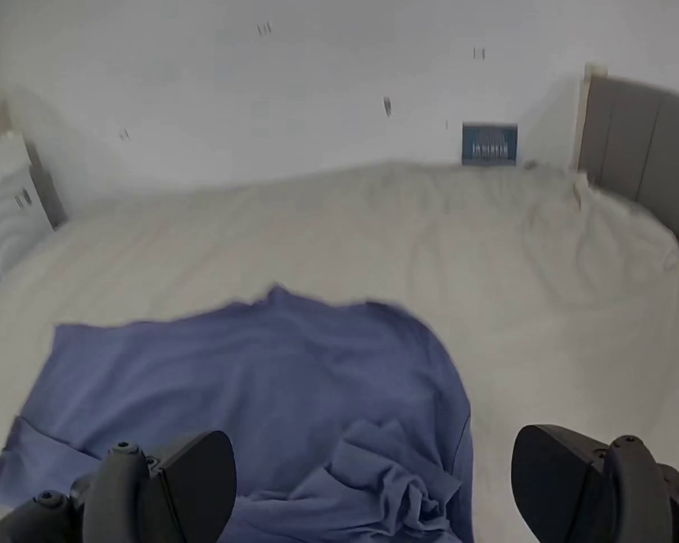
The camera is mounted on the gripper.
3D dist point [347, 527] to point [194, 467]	8.3 in.
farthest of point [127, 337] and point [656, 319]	Point [127, 337].
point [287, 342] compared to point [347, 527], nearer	Point [347, 527].
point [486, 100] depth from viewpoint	31.0 in.
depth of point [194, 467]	2.6 in.
